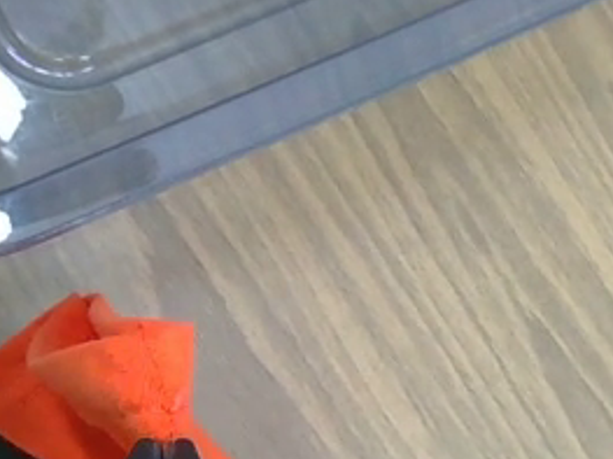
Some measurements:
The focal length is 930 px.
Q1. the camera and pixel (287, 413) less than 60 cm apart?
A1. yes

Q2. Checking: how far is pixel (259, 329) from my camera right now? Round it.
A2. It's 29 cm away.

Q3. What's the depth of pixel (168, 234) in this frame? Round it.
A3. The camera is 29 cm from pixel (168, 234).

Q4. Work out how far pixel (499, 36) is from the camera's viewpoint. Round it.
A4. Estimated at 23 cm.

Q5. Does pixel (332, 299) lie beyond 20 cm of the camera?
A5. yes

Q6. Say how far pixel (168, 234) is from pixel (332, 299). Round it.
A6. Estimated: 6 cm.

